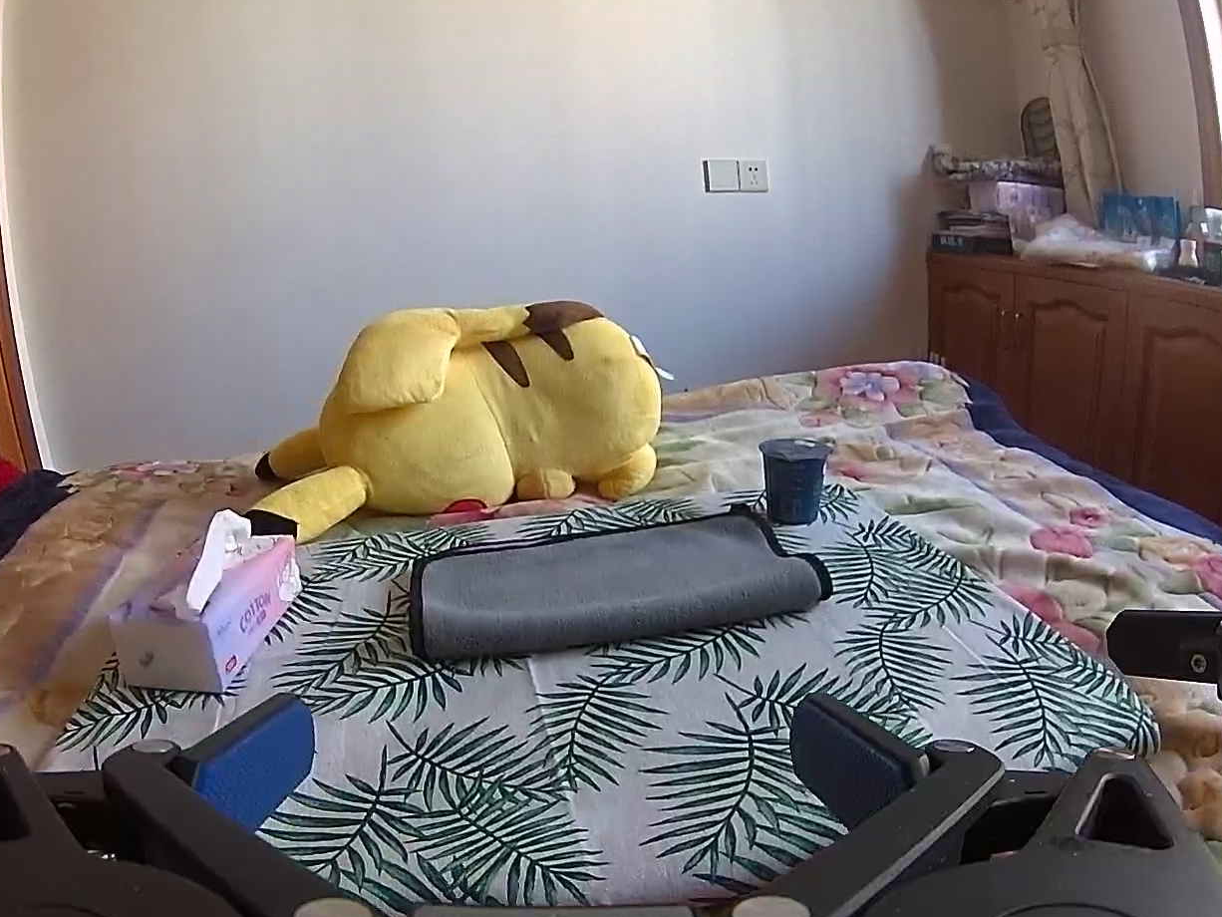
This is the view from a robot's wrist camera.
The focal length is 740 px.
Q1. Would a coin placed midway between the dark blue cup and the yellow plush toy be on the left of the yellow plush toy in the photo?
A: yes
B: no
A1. B

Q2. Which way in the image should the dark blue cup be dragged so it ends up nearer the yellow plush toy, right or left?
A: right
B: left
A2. B

